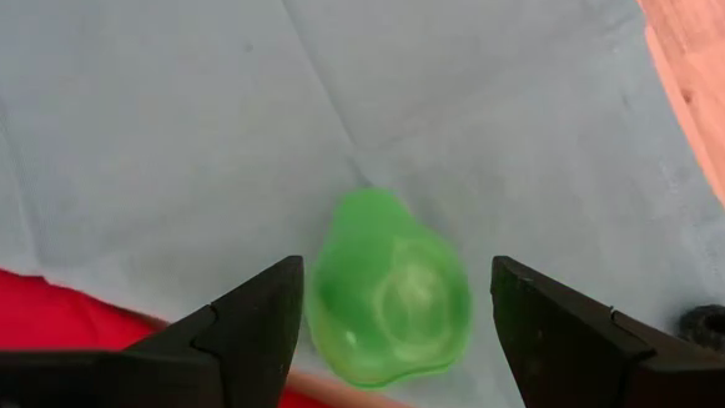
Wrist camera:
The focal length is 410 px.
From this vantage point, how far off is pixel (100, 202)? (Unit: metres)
0.141 metres
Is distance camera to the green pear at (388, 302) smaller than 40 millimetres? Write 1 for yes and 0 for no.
0
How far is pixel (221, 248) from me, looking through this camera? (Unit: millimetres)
140 millimetres
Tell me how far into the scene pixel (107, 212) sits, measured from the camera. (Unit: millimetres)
141 millimetres
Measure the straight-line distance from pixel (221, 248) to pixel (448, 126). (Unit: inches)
3.6 inches
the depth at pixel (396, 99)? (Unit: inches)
5.7 inches
